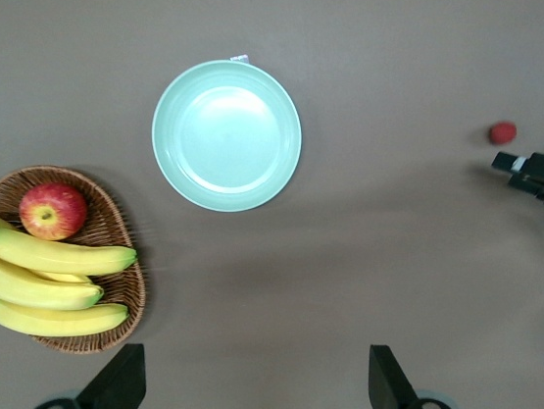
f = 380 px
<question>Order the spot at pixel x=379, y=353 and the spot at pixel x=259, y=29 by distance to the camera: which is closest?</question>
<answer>The spot at pixel x=379, y=353</answer>
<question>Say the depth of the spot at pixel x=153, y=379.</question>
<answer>~60.0 centimeters</answer>
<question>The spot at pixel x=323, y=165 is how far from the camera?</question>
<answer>~53.4 centimeters</answer>
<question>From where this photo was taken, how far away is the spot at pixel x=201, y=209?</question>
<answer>~54.8 centimeters</answer>
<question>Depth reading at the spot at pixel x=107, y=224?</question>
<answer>~53.6 centimeters</answer>
